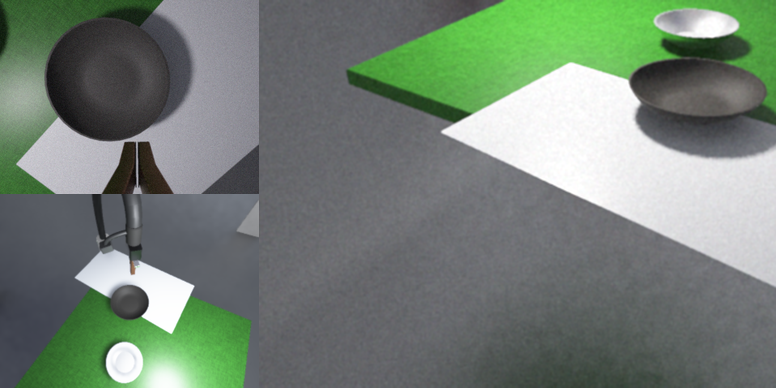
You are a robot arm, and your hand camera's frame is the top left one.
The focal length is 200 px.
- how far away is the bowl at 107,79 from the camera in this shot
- 33.5 centimetres
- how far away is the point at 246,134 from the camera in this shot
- 35.3 centimetres
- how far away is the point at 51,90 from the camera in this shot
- 31.3 centimetres
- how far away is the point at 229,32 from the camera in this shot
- 31.4 centimetres
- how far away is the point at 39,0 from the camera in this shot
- 31.5 centimetres
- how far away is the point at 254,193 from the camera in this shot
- 106.5 centimetres
